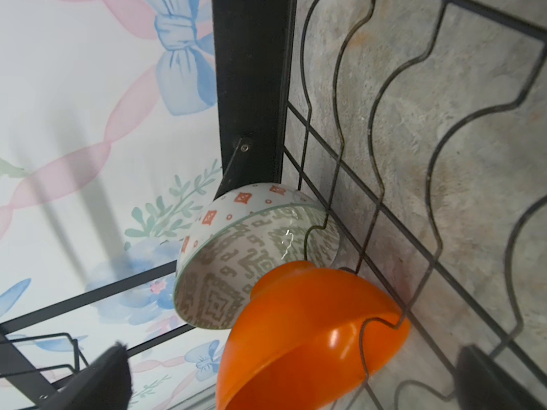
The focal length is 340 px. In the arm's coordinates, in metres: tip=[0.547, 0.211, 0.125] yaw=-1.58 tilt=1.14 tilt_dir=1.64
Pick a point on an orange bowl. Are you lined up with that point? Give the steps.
Orange bowl: at (276, 343)
Going straight down, the gripper lands at: (521, 251)
Gap right in the picture ≈ -0.039 m
Gap up in the picture ≈ -0.048 m
Picture right, in the arm's axes = (cos(yaw), sin(yaw)) = (cos(-1.58), sin(-1.58)) = (-0.009, -1.000)
Picture up, in the arm's axes = (-sin(yaw), cos(yaw)) = (1.000, -0.009)
Move = gap right × picture right + gap up × picture up = -0.039 × (-0.009, -1.000) + (-0.048) × (1.000, -0.009) = (-0.048, 0.039) m
New position = tip + move = (0.547, 0.211) + (-0.048, 0.039) = (0.499, 0.250) m
Distance to move = √((-0.048)² + 0.039²) = 0.062 m
Lined up (within 0.02 m)? 0.062 ≥ 0.02, so no
